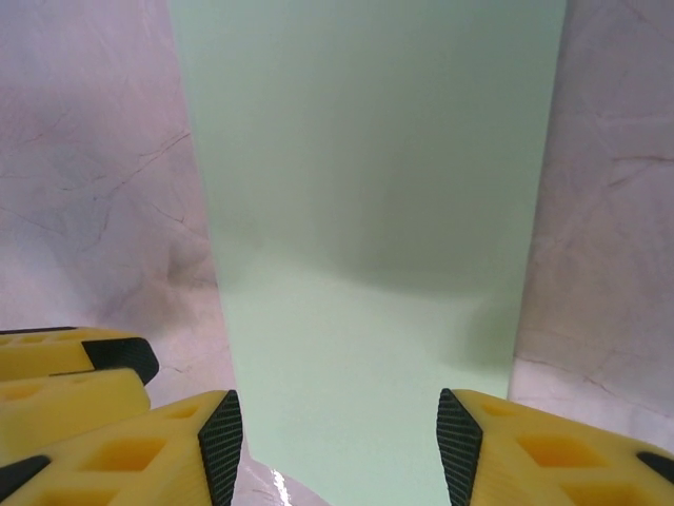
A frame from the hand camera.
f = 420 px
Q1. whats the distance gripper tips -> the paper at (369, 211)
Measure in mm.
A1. About 49 mm

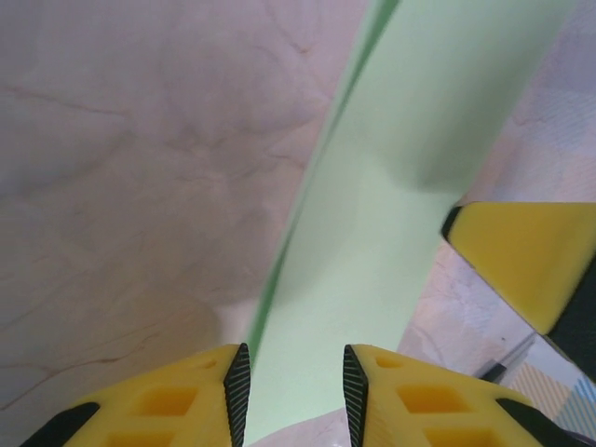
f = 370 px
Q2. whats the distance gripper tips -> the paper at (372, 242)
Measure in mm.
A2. About 53 mm

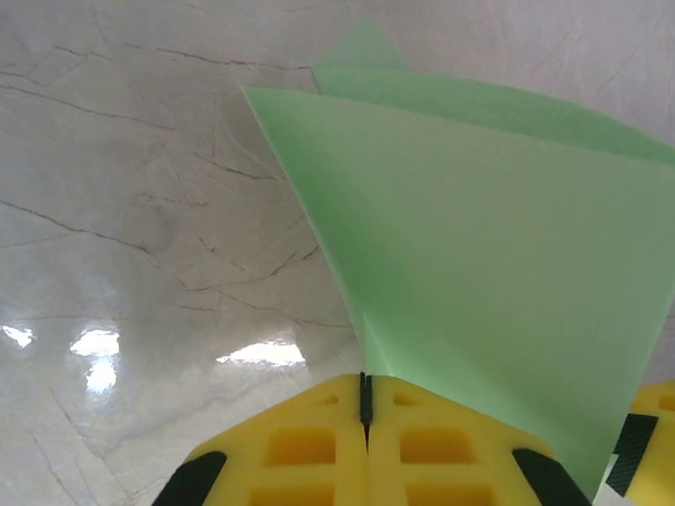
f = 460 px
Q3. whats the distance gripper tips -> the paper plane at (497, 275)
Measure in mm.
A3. About 55 mm

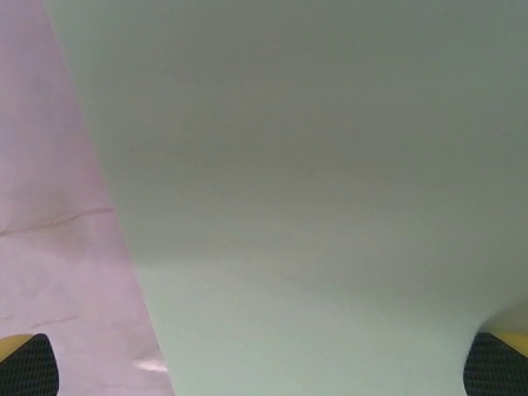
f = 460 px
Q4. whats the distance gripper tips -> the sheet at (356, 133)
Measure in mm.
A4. About 48 mm

